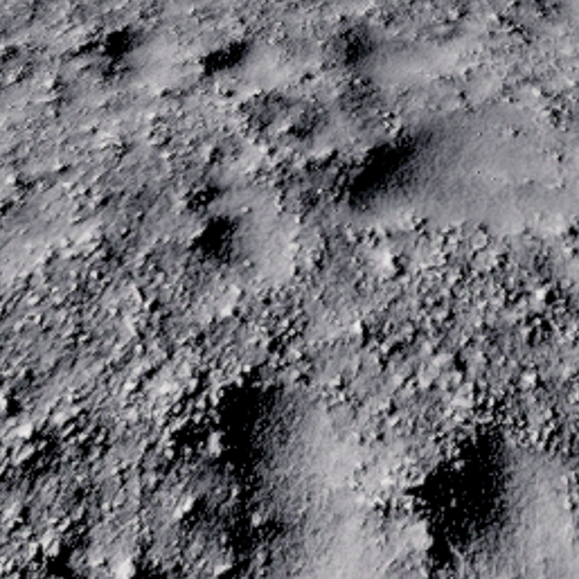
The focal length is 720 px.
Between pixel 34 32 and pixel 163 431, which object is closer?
pixel 163 431

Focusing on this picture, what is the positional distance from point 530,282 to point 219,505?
2.27 m

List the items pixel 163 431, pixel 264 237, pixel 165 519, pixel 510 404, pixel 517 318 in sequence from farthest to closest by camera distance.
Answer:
pixel 264 237 → pixel 517 318 → pixel 510 404 → pixel 163 431 → pixel 165 519

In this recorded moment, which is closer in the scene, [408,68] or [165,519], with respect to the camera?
[165,519]

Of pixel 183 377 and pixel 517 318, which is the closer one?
pixel 183 377

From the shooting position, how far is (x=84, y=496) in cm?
335

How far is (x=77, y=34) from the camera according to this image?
6.32 metres

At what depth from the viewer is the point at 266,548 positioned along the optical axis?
3279 millimetres

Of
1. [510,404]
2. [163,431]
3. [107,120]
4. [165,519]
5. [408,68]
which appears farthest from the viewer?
[408,68]

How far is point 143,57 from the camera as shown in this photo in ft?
19.9

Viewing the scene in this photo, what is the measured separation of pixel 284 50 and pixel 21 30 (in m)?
2.53

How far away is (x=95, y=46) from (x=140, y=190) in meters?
2.18

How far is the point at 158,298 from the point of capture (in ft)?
13.7

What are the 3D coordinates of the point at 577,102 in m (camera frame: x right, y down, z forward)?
(2.18, -1.48, 5.83)

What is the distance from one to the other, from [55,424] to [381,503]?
1.60 meters

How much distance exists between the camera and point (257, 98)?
18.7 feet

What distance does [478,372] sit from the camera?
13.1 feet

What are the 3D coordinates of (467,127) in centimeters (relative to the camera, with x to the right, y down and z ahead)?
(129, -124, 552)

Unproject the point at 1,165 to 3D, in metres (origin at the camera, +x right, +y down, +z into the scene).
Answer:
(-2.10, -0.90, 4.93)

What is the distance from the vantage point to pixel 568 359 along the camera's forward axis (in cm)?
411

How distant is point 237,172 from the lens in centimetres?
501

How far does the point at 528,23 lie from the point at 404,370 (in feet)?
14.0

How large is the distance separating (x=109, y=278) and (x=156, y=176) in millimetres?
1002
